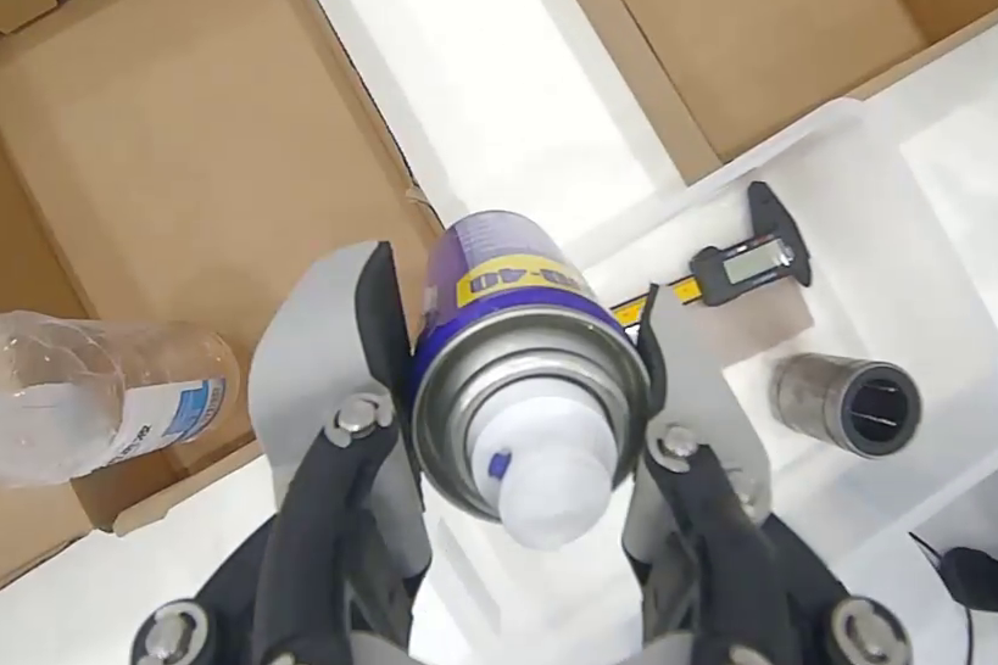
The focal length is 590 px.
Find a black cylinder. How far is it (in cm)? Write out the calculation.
Location: (846, 406)
Endpoints: (838, 447), (850, 358)
Size in pixels = sqrt((850 - 838)**2 + (447 - 358)**2) = 90 px
Physical size ~ 4.8 cm
Distance from the camera = focal length * physical size / size in pixels = 590 * 4.8 / 90 = 31.5 cm
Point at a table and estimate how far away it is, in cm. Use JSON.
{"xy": [533, 18], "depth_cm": 36.9}
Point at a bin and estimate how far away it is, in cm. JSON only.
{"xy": [979, 351], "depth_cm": 29.4}
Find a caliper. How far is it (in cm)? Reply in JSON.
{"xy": [748, 258], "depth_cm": 35.5}
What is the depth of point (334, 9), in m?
0.359
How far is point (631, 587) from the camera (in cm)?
35.9
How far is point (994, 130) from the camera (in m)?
0.394
